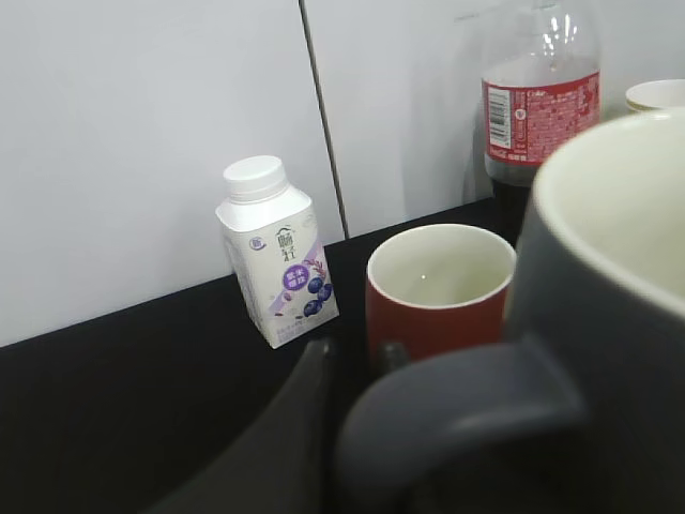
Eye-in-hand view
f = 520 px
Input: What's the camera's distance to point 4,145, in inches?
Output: 13.9
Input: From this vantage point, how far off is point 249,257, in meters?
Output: 0.329
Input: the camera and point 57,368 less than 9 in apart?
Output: No.
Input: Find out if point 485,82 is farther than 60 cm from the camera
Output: No.
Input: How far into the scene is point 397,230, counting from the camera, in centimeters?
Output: 46.4
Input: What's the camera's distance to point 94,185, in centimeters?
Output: 38.1
